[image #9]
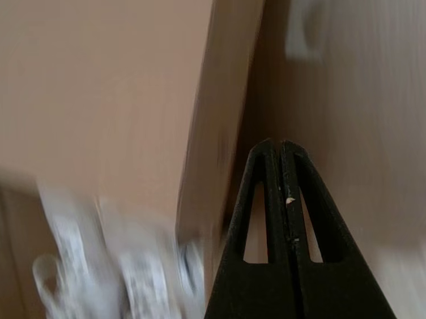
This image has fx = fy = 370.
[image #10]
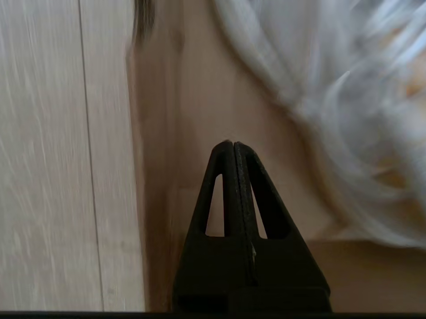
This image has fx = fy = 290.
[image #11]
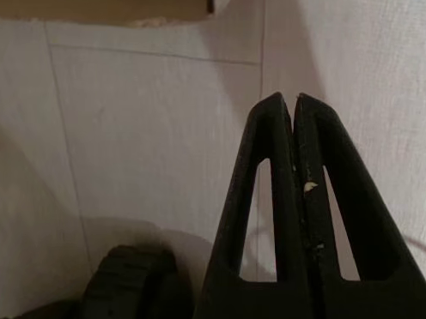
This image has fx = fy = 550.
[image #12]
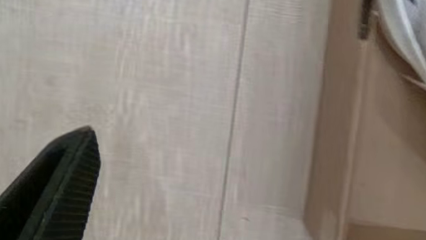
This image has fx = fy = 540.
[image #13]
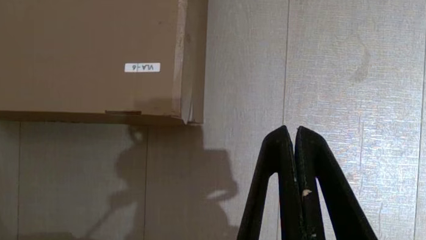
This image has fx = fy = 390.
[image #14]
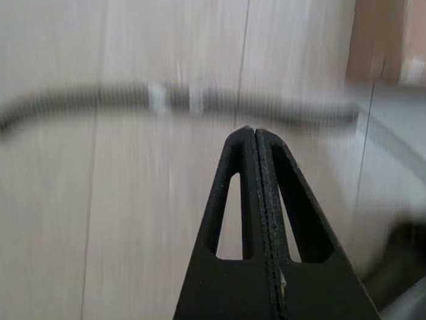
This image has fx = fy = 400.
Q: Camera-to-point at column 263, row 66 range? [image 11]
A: 47.0 cm.
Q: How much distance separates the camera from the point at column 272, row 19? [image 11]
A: 44.4 cm.
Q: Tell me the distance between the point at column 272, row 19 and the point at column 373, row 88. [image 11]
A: 10.3 cm.
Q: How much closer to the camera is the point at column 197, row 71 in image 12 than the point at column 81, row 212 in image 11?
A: 19.2 cm.
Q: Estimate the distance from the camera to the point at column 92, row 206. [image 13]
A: 62.6 cm.
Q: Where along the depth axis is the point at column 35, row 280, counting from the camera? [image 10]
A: 26.4 cm.
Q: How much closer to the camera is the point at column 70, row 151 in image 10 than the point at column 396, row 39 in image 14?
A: 20.4 cm.
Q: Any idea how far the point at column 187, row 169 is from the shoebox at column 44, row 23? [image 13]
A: 27.0 cm.
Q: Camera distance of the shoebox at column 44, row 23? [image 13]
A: 49.6 cm.
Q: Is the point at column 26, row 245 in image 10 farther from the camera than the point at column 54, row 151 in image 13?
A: No.
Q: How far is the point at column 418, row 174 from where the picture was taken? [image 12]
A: 41.5 cm.
